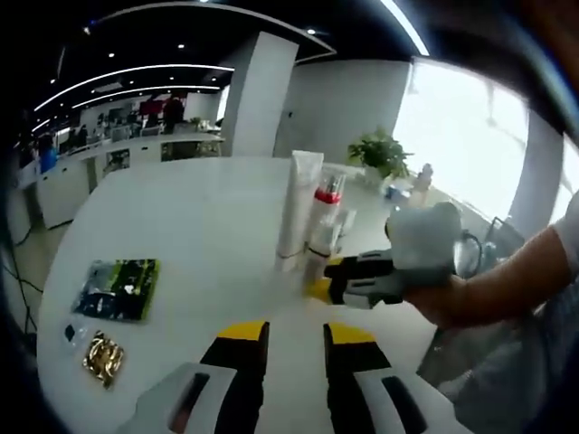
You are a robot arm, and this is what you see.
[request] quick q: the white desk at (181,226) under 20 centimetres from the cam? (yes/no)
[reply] no
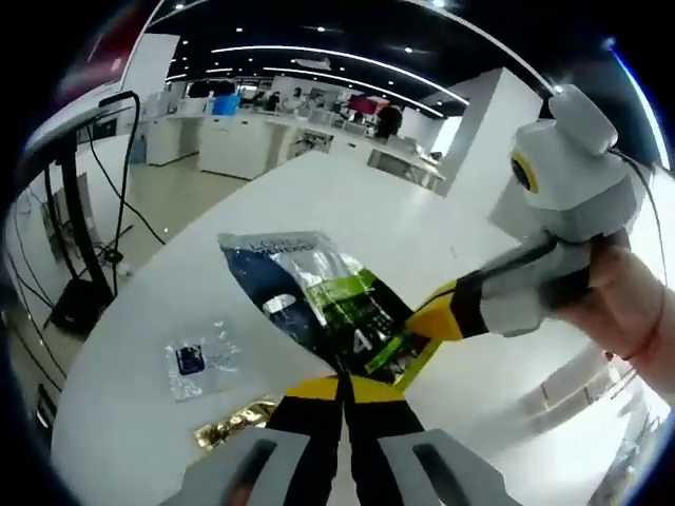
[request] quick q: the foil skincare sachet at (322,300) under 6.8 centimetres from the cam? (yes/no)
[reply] no
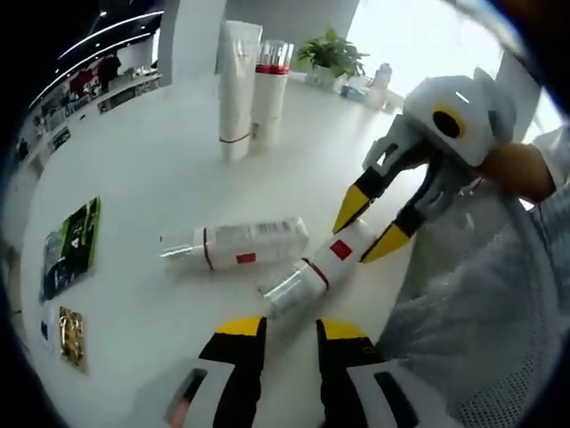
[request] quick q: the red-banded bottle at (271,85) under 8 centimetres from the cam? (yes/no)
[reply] no
